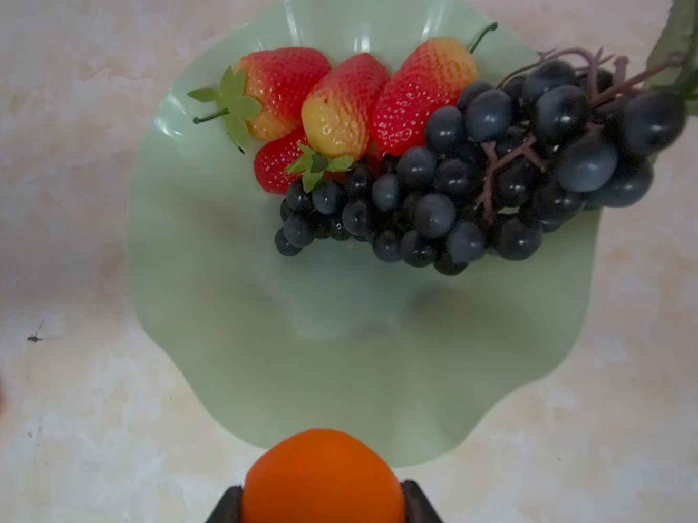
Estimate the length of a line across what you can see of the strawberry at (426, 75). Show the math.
True size: about 3.1 cm
Edge pixels: (407, 59), (456, 100)
Size in pixels = sqrt((456 - 407)^2 + (100 - 59)^2) = 64 px
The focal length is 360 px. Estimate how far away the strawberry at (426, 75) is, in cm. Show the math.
Depth = focal length * true size / size in pixels = 360 * 3.1 / 64 = 17.4 cm
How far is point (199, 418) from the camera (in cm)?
22.0
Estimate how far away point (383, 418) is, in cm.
15.8
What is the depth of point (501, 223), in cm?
14.8
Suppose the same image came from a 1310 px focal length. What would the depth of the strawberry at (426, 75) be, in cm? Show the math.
Depth = focal length * true size / size in pixels = 1310 * 3.1 / 64 = 63.5 cm
